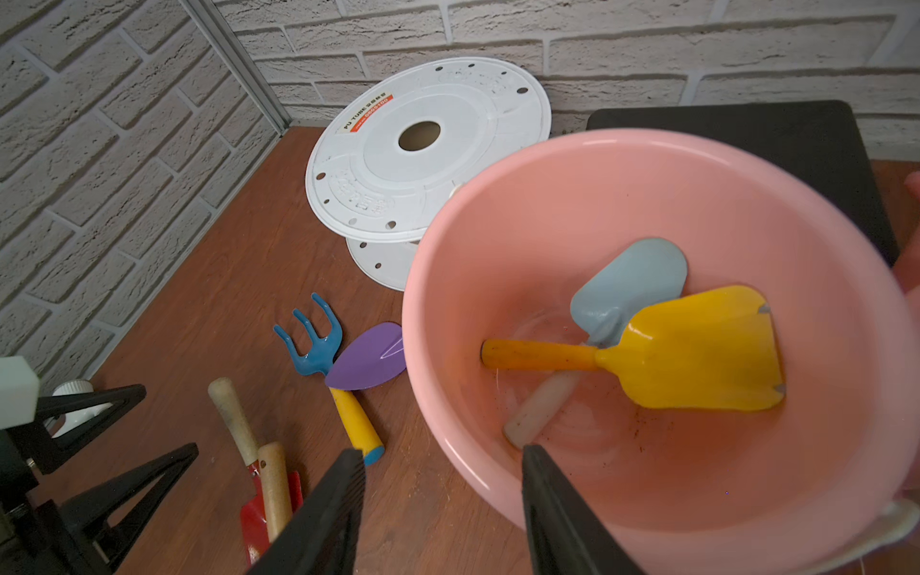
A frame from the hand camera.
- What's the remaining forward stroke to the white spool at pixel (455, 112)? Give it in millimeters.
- 386 millimeters
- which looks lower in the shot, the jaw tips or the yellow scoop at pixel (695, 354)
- the jaw tips
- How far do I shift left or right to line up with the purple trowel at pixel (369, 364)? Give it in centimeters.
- 8.7 centimeters to the left
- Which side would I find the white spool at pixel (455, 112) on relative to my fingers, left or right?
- right
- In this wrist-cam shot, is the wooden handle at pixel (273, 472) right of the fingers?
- no
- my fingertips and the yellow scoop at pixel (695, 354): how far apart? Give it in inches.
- 7.0 inches
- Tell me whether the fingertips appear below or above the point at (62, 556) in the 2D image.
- above
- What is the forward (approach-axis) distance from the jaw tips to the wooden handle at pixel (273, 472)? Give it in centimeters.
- 14.3 centimeters
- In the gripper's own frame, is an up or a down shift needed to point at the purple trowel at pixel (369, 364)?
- down
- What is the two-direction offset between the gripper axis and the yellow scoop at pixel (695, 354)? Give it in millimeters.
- 149 millimeters to the right; 34 millimeters down
